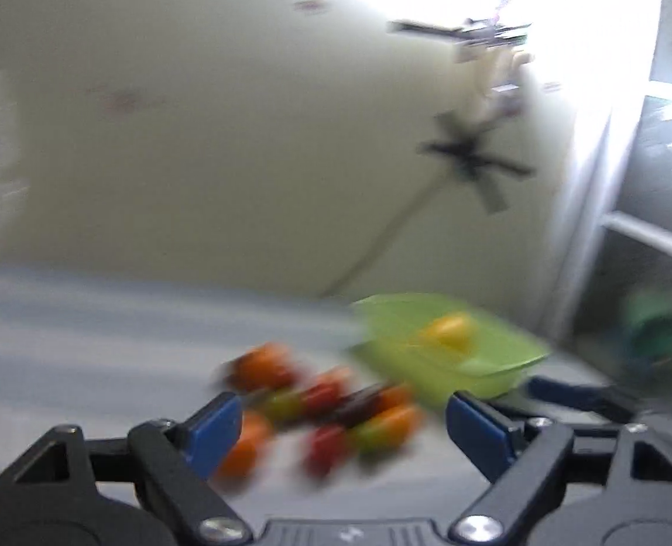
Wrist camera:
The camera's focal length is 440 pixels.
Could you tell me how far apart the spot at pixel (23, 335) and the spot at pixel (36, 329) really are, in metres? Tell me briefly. ~0.017 m
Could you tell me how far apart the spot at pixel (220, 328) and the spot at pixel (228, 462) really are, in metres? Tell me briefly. About 0.219 m, straight-line.
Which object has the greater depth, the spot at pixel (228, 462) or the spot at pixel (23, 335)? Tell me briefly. The spot at pixel (23, 335) is further.
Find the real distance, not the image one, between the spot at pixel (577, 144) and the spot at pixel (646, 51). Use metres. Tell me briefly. I get 0.259 m.
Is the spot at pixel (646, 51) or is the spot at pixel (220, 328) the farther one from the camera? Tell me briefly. The spot at pixel (646, 51), it's more distant.
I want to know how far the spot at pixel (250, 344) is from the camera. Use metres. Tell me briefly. About 0.422 m.
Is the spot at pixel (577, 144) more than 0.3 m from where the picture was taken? Yes.
